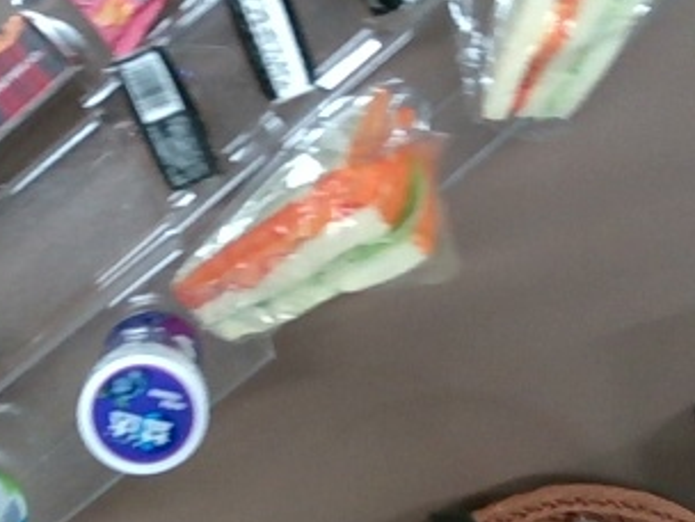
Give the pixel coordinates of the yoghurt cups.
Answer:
(145,394)

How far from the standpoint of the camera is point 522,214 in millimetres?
626

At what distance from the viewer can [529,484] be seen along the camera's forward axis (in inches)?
26.23

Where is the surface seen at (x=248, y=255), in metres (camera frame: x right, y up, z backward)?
(-0.046, 0.003, -0.398)

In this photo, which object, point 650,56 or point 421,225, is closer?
point 421,225

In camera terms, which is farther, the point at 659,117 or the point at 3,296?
the point at 659,117

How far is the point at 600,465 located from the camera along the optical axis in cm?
67.1

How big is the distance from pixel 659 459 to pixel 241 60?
41.6 cm

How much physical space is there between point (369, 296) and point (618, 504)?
21.8 centimetres

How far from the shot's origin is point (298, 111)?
0.471 meters

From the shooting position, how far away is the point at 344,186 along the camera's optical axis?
13.97 inches

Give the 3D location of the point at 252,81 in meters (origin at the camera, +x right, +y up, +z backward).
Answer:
(-0.062, 0.117, -0.567)

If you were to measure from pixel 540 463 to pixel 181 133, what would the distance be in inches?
14.89

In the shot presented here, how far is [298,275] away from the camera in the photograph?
0.390 m

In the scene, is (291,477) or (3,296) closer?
(3,296)

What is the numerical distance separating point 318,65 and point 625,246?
24.9 cm

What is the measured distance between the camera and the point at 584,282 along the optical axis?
2.107ft

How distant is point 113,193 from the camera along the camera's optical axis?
566 millimetres
